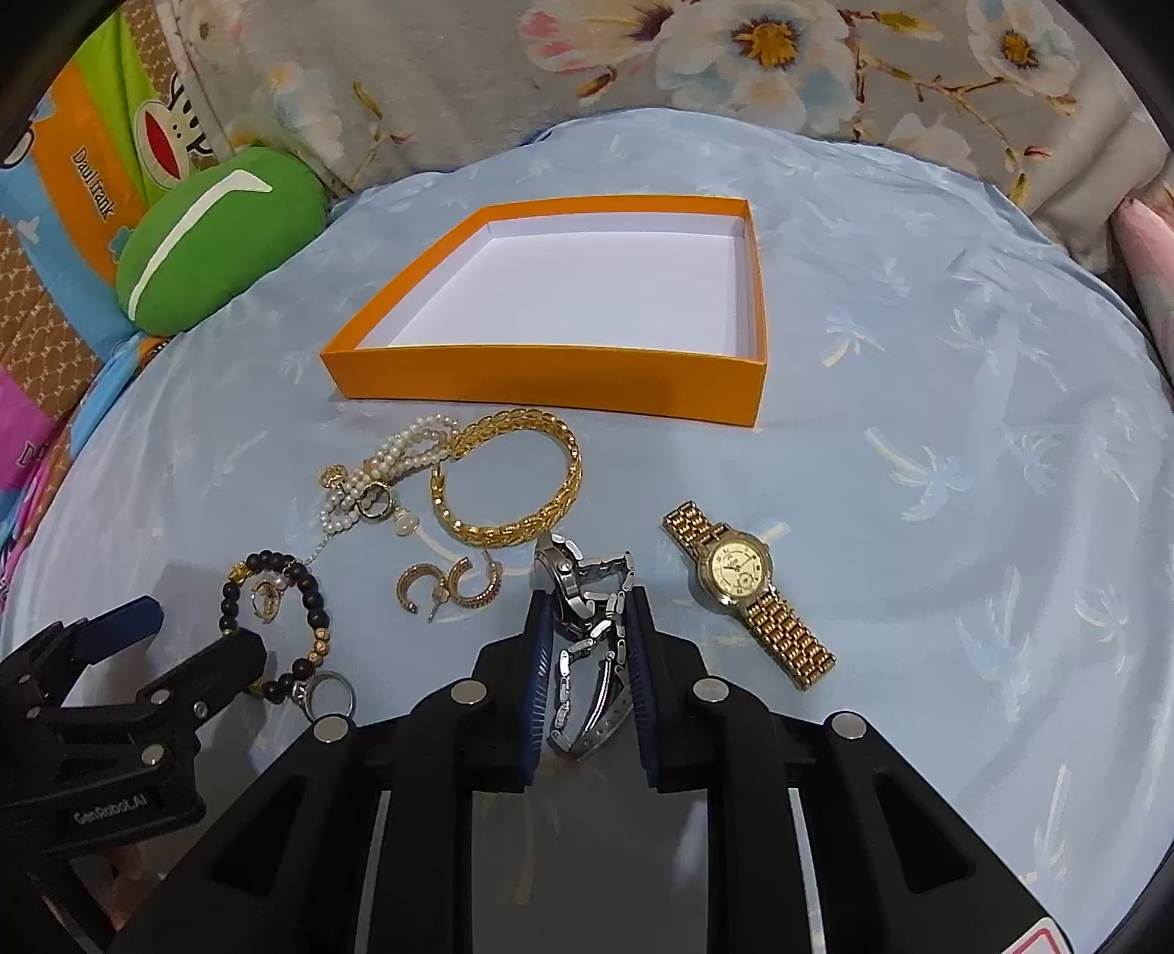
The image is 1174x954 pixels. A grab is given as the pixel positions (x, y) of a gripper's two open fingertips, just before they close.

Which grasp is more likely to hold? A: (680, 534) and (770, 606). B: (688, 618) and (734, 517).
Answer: B

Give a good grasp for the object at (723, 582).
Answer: [[693, 631], [755, 517]]

